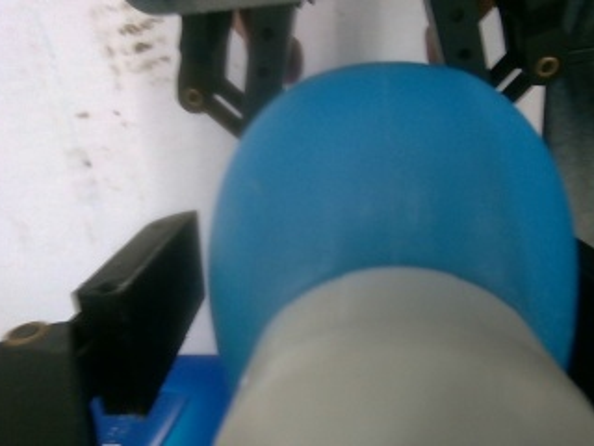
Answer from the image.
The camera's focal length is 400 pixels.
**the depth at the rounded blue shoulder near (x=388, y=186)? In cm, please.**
The rounded blue shoulder near (x=388, y=186) sits about 7 centimetres away.

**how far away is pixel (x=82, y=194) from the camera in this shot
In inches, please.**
The depth is 11 inches.

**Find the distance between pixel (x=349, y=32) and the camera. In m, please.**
0.23 metres, roughly.

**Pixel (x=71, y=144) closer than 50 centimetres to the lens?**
yes

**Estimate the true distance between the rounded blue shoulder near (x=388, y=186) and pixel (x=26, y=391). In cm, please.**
~6 centimetres

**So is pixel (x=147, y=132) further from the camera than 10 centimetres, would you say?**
yes

